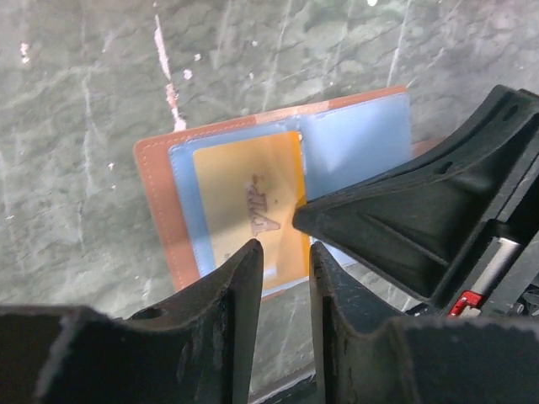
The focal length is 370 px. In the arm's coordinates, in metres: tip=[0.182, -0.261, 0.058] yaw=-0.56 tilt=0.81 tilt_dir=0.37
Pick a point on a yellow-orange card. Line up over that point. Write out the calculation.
Yellow-orange card: at (249, 170)
Spot straight below the gripper: (237, 215)
Gap right in the image ≈ 0.008 m
Gap up in the image ≈ 0.024 m
Image right, in the arm's axes = (cos(yaw), sin(yaw)) = (cos(-0.56), sin(-0.56)) = (0.847, -0.531)
Image up, in the arm's axes = (-sin(yaw), cos(yaw)) = (0.531, 0.847)
Move = gap right · image right + gap up · image up = 0.008 · (0.847, -0.531) + 0.024 · (0.531, 0.847) = (0.020, 0.016) m
New position = tip + move = (0.182, -0.261) + (0.020, 0.016) = (0.202, -0.245) m
Length of the move = √(0.020² + 0.016²) = 0.026 m
Already lined up (within 0.02 m)? 0.026 ≥ 0.02, so no
